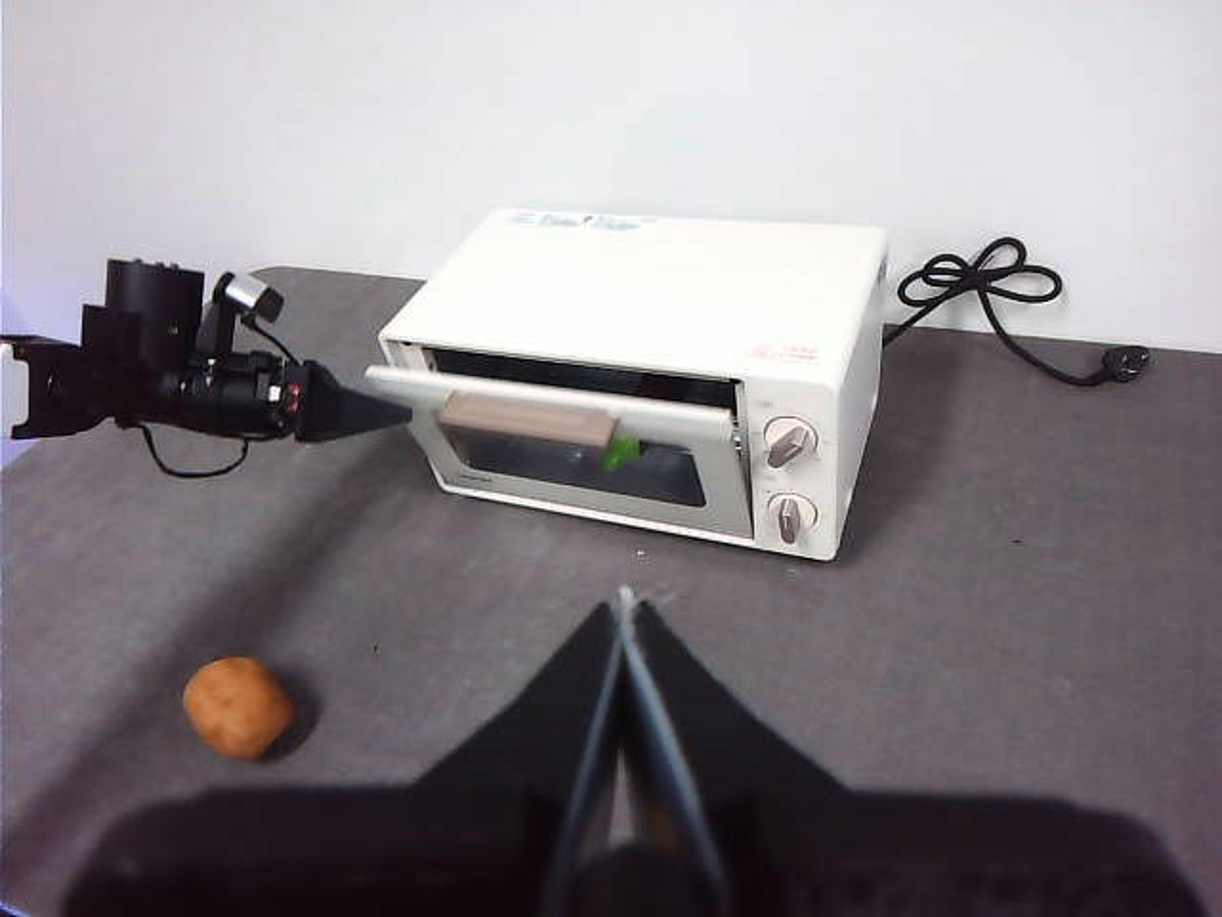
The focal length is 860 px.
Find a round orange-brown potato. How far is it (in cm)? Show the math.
Location: (235, 702)
Endpoints: (199, 669), (272, 742)
Span in pixels = sqrt((272 - 199)^2 + (742 - 669)^2) = 103 px
True span: about 7.9 cm
Depth = focal length * true span / span in pixels = 860 * 7.9 / 103 = 66.0 cm
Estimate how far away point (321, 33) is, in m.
0.941
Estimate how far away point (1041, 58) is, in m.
0.715
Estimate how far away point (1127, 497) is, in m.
0.717
